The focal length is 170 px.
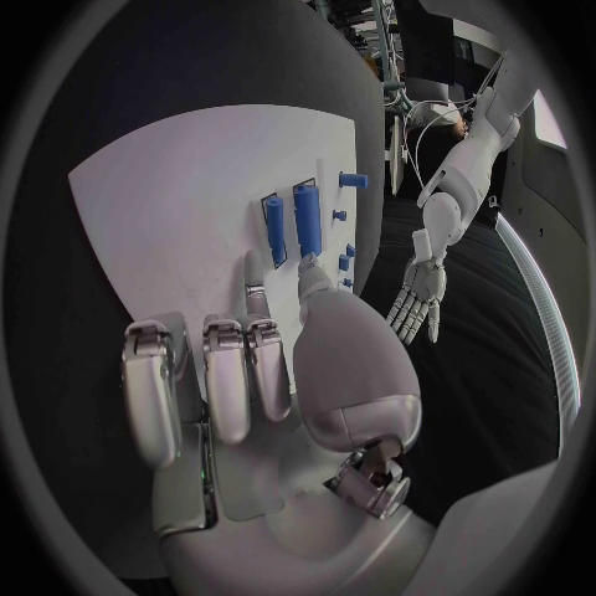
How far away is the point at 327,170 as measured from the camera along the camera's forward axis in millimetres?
206

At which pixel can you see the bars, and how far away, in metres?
(308, 221), 0.157 metres

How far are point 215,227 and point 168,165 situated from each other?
4.9cm

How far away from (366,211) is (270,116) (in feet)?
1.28

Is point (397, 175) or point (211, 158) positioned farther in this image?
point (397, 175)

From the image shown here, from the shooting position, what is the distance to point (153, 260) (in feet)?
0.26

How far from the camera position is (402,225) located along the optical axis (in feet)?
5.40

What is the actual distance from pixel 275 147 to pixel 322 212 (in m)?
0.10

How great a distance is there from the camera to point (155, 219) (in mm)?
76

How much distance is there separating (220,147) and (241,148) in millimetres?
19

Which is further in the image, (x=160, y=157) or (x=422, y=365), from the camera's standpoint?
(x=422, y=365)

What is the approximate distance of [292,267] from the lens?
19.9 centimetres

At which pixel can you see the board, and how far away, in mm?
[174, 210], 85 mm

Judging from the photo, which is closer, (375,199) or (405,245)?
(375,199)

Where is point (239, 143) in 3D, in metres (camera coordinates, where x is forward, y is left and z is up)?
(0.106, 0.043, 0.097)

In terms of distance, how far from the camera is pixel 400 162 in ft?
4.25

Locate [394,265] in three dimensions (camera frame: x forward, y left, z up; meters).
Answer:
(1.269, -0.861, 0.223)

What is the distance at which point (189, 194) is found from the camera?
3.52 inches

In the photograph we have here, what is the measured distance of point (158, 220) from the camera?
7.8 cm
